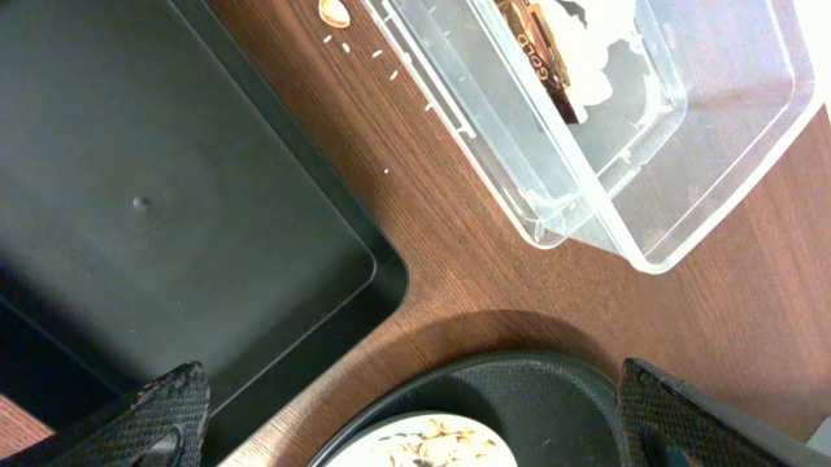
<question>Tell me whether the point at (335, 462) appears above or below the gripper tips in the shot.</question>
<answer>Below</answer>
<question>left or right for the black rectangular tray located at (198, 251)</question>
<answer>Left</answer>
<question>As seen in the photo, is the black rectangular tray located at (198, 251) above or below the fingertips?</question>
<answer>Above</answer>
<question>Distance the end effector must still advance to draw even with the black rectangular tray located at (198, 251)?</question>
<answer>Around 147 mm</answer>
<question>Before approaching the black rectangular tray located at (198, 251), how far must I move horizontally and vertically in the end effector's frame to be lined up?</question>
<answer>Left 129 mm, then down 45 mm</answer>
